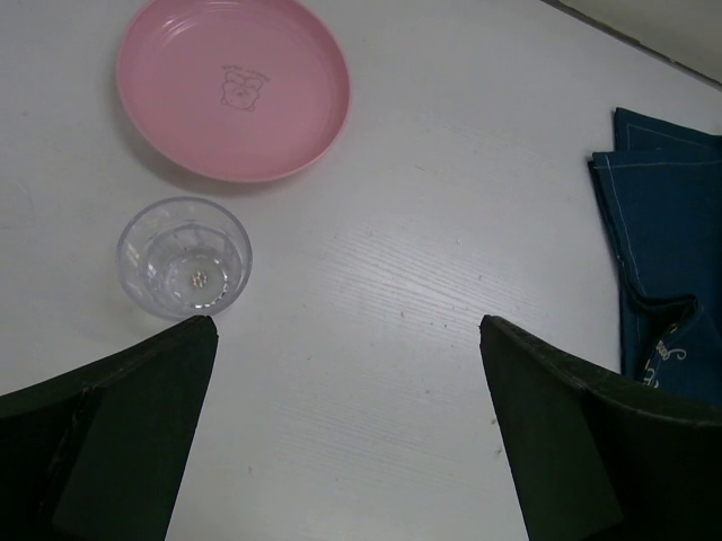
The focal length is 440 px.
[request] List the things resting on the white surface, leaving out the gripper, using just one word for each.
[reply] Plate, cup, cloth
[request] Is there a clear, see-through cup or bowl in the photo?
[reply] Yes, a clear, see-through container is on the white surface.
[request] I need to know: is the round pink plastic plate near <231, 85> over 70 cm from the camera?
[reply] no
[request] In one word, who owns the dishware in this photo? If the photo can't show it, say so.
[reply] Unknown
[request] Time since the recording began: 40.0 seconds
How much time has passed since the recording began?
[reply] 40.0 seconds have passed since the recording began.
